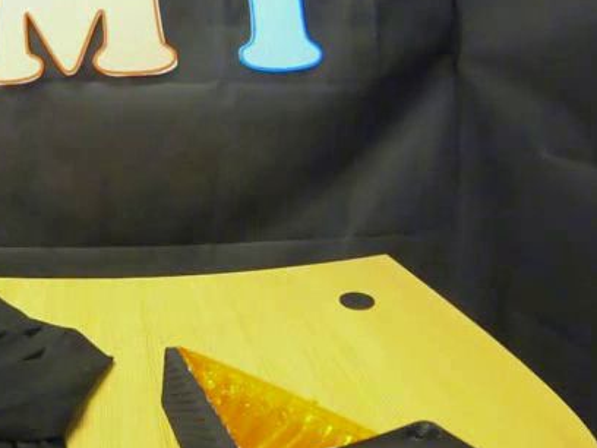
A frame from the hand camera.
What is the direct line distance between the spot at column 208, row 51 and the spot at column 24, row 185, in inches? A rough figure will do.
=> 18 inches
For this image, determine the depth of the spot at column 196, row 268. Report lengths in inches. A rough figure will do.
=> 38 inches
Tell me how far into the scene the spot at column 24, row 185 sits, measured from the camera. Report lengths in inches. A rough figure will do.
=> 30 inches
